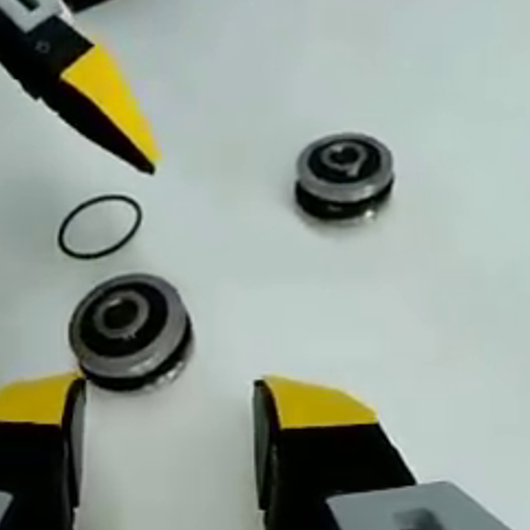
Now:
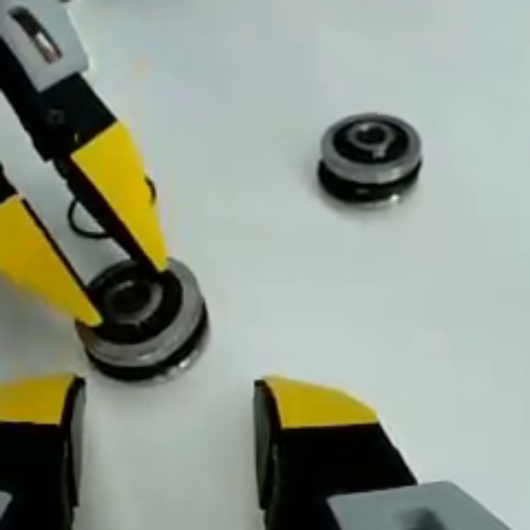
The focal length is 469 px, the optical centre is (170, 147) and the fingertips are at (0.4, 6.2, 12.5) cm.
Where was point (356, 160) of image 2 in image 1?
[331, 180]
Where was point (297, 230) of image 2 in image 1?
[276, 245]
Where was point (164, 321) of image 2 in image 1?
[151, 334]
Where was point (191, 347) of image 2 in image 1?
[177, 358]
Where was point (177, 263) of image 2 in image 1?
[162, 281]
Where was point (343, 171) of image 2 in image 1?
[318, 190]
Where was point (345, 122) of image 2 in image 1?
[319, 143]
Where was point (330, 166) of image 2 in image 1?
[306, 186]
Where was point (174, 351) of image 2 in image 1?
[161, 362]
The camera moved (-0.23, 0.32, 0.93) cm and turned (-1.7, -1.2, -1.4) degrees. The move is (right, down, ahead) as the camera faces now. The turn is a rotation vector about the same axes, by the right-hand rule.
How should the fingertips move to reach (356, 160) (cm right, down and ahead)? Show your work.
Same point in image 1: (331, 180)
Lens distortion: too large to triangulate
Estimated depth ≈ 16.8 cm
Right of the camera ≈ 7.1 cm
Down from the camera ≈ 0.5 cm
Offset = (right, down, depth) − fingertips = (7.1, 0.5, 16.8) − (0.4, 6.2, 12.5) = (6.7, -5.7, 4.3) cm
Between the fingers? no
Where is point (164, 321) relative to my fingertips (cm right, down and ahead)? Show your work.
Same point in image 1: (151, 334)
Lens distortion: too large to triangulate
Estimated depth ≈ 13.1 cm
Right of the camera ≈ -0.2 cm
Down from the camera ≈ 5.1 cm
Offset = (right, down, depth) − fingertips = (-0.2, 5.1, 13.1) − (0.4, 6.2, 12.5) = (-0.6, -1.1, 0.6) cm
Between the fingers? maybe
